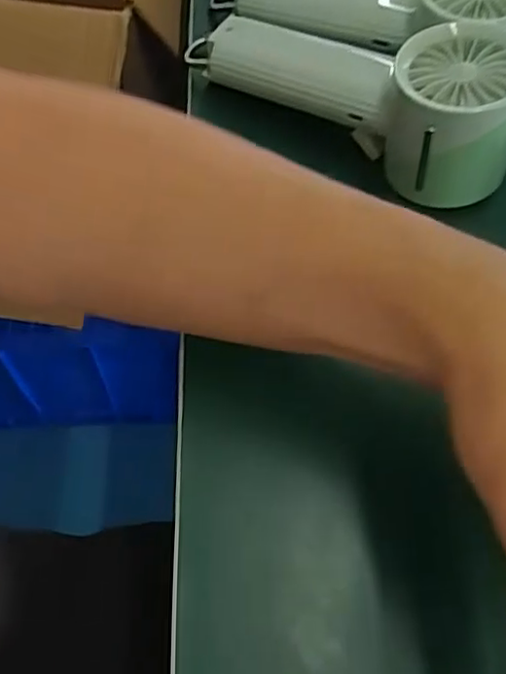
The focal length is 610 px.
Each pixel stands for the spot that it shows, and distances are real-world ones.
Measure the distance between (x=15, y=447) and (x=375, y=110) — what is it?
935 millimetres

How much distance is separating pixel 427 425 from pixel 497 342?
0.115 meters

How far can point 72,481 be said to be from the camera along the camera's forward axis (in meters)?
1.054

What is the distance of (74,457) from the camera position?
1.057 metres

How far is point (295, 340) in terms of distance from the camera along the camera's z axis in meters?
0.220

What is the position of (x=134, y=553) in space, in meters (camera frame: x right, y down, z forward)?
(-0.101, 0.186, 0.509)

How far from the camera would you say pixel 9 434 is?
3.450ft

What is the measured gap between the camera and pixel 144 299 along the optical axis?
23.5 centimetres

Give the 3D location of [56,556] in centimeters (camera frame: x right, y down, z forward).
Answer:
(-16.8, 18.8, 50.5)

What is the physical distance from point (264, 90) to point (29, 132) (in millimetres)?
163

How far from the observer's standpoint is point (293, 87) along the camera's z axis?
33.6 centimetres

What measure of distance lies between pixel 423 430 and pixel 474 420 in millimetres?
109

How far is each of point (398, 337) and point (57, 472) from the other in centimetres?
97.3

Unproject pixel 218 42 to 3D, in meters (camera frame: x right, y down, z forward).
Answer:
(-0.020, -0.163, 0.350)

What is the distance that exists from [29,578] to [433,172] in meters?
0.445

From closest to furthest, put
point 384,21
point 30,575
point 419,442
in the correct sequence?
point 419,442 < point 384,21 < point 30,575

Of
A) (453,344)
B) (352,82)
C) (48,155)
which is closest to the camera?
(453,344)

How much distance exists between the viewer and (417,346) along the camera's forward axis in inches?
7.66

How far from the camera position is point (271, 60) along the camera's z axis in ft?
1.128

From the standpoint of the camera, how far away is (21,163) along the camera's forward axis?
231 mm

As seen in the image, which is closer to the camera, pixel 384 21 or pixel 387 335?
pixel 387 335

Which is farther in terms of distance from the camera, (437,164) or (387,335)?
(437,164)

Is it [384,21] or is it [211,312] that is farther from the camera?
[384,21]
